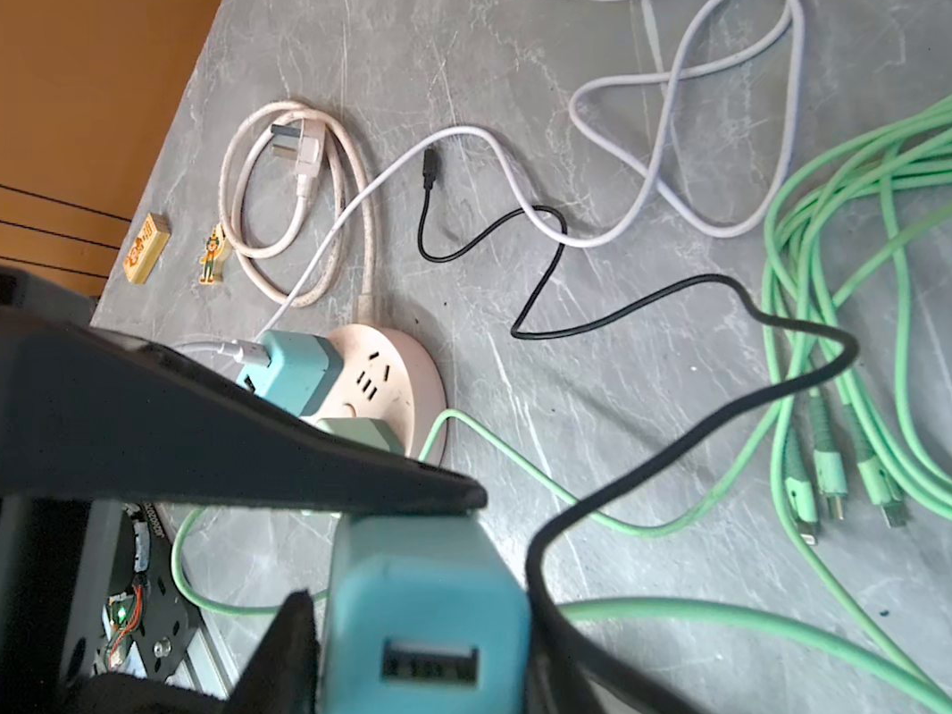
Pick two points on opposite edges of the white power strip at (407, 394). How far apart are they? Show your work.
Real span: about 6.2 cm
Edge pixels: (341, 371), (444, 408)
Apparent span = sqrt((444 - 341)^2 + (408 - 371)^2) = 109 px
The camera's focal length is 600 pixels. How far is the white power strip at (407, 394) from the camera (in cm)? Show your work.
Depth = focal length * real span / apparent span = 600 * 6.2 / 109 = 34.1 cm
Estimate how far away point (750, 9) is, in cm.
26.2
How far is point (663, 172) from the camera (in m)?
0.275
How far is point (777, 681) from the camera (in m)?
0.217
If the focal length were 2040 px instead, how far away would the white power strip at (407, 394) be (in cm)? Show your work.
Depth = focal length * real span / apparent span = 2040 * 6.2 / 109 = 116.0 cm
